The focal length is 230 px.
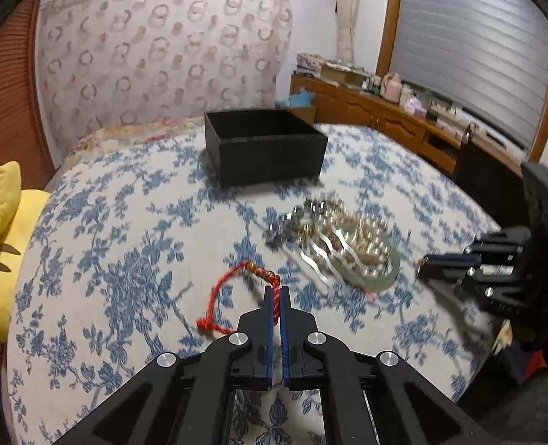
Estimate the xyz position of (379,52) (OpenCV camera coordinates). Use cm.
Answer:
(92.8, -154.2, 148.8)

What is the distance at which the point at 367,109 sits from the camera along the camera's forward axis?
1.430m

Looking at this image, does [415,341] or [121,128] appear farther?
[121,128]

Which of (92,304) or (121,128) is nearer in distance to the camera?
(92,304)

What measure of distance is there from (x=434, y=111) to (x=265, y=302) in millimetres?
1917

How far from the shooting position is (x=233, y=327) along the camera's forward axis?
0.454ft

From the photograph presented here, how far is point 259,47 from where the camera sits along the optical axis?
169.4 centimetres

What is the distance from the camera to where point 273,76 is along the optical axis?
1950mm

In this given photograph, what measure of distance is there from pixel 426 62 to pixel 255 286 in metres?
2.105

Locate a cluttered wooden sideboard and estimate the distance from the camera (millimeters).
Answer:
(385, 118), 1321 millimeters

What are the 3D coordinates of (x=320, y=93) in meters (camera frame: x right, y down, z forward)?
(0.399, -1.148, 1.789)

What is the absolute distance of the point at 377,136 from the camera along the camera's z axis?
483 millimetres

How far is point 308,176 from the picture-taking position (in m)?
0.286

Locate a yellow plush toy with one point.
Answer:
(4, 242)

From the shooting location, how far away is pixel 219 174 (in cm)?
24.2

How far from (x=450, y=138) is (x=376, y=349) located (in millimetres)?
1374

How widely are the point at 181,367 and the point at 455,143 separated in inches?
57.10

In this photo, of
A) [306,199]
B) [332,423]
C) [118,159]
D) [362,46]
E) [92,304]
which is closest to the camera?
[332,423]

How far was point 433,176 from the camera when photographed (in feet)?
1.215
